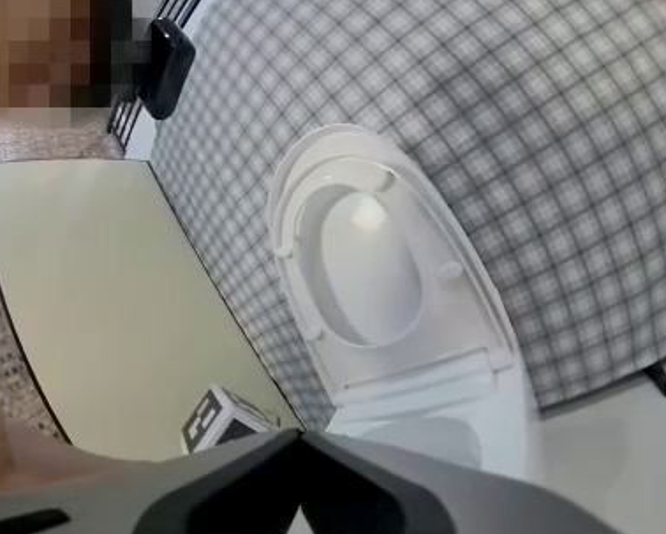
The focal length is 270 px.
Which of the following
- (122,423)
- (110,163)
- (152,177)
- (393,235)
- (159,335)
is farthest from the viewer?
(152,177)

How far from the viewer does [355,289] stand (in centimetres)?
55.1

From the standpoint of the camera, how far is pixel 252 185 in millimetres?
890

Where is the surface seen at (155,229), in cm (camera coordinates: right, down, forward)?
(-82.4, -19.8, 109.5)

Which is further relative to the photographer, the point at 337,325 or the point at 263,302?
the point at 263,302

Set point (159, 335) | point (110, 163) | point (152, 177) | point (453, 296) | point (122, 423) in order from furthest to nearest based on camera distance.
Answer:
point (152, 177) > point (110, 163) > point (159, 335) > point (122, 423) > point (453, 296)

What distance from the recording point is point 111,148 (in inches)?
101.06

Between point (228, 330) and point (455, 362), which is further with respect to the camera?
point (228, 330)

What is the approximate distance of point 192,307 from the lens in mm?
1070

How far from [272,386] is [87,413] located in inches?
32.13

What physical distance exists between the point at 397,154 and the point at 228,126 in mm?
713

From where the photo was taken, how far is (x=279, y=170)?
0.588 m

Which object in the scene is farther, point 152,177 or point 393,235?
point 152,177

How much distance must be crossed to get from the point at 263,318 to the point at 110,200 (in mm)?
901

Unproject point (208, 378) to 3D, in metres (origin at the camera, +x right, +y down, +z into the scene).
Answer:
(-0.515, 0.458, 0.966)

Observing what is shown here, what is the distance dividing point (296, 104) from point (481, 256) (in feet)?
2.093

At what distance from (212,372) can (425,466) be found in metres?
1.133

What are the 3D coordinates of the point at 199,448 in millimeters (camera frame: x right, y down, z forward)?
(-99, 137, 157)

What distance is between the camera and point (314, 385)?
40.80 inches

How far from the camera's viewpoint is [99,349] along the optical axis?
68.3 cm

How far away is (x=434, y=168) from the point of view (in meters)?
0.612

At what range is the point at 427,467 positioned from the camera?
66 mm

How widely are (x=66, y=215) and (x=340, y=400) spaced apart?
4.032 feet
